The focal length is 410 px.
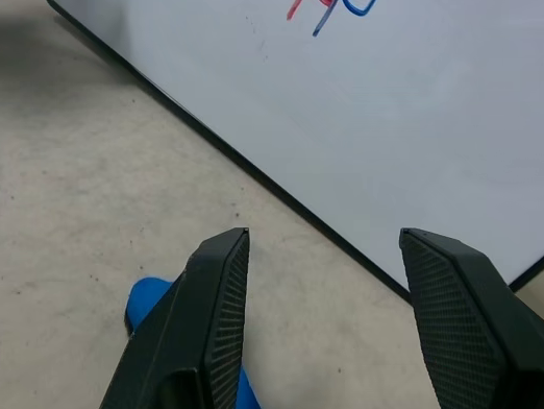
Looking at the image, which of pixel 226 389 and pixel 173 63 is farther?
pixel 173 63

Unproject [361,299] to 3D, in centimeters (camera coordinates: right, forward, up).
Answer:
(4.1, 18.9, -4.4)

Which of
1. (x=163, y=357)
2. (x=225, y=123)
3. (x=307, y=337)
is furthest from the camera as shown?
(x=225, y=123)

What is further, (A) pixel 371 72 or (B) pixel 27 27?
(B) pixel 27 27

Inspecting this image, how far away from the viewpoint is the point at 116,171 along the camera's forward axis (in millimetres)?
189

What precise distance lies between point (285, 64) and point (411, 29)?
5.8cm

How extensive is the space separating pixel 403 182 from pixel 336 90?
51mm

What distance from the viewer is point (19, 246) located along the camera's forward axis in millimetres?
146

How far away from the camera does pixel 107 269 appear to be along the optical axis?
153 mm

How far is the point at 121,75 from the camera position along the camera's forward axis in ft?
0.789

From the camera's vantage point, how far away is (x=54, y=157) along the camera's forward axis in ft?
0.595

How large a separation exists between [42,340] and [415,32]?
17.1 centimetres

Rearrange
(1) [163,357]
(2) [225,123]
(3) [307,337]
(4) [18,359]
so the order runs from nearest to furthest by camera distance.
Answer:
(1) [163,357]
(4) [18,359]
(3) [307,337]
(2) [225,123]

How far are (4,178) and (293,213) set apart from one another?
0.128 meters

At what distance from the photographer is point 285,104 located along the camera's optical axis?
19.8 cm

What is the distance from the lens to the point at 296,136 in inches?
7.91

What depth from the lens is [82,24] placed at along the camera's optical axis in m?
0.247

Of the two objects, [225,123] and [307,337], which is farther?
[225,123]

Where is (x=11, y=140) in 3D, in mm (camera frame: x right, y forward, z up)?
(-113, 179, 28)

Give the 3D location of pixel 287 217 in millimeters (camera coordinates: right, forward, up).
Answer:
(8, 209, -7)

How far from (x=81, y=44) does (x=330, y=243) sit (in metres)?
0.190

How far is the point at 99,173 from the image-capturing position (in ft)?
0.604

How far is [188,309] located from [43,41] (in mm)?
233
